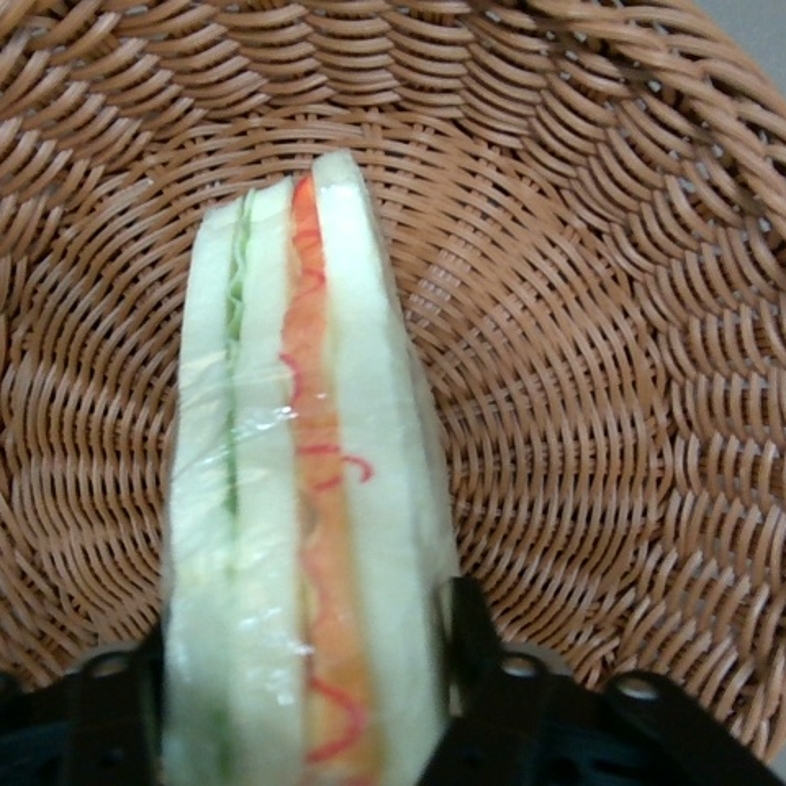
Input: How much up-down offset separates the basket weave at pixel column 641, row 411 from the TCP's approach line in the tool frame (centimeters)? Answer in a sentence.
Output: The up/down move of the end effector in its own frame that lines it up with the basket weave at pixel column 641, row 411 is 4.3 centimeters up.
Input: does the sandwich at pixel column 305, row 524 fall within 8 centimeters of gripper tips
Return a boolean.
Output: True
Input: If the end effector travels 8.6 centimeters straight along where it's pointed, does it stop short of the basket weave at pixel column 641, row 411? Return a boolean.
Output: False
